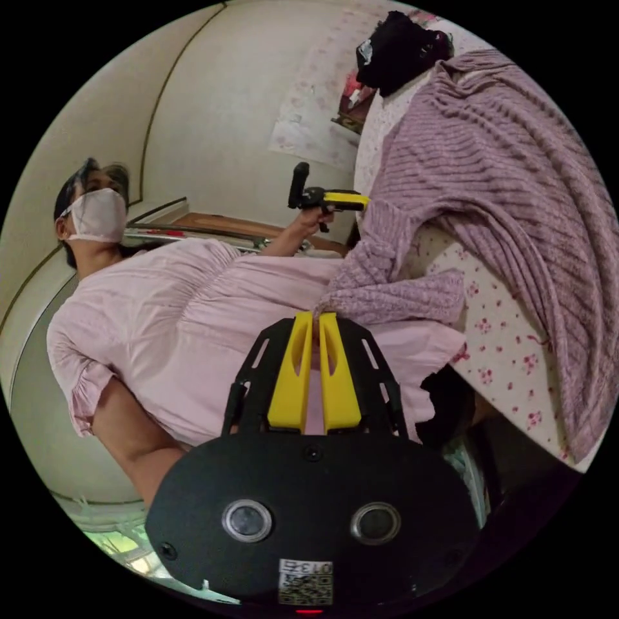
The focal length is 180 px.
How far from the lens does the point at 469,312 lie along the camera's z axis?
0.426 feet
